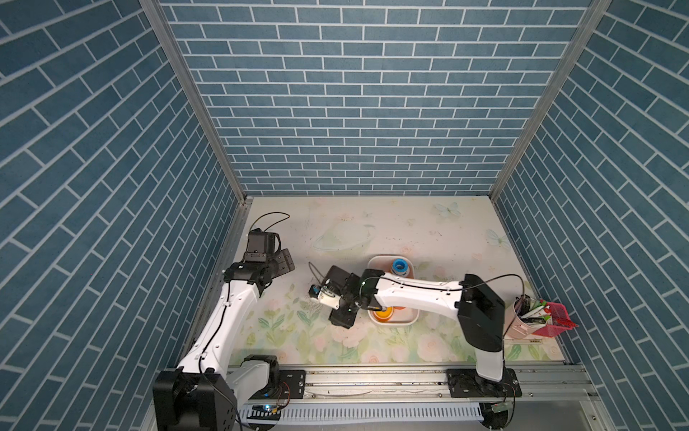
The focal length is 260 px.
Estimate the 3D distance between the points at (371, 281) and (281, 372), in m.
0.429
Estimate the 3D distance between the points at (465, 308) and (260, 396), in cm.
58.0
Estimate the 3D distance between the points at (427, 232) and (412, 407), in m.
0.618
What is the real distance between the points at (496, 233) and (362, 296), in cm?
78.9
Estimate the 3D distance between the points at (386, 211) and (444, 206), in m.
0.271
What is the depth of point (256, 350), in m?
0.816
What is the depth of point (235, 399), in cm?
44.4
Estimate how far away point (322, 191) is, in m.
1.269
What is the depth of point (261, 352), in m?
0.811
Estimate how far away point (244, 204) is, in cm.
123.5
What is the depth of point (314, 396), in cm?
73.4
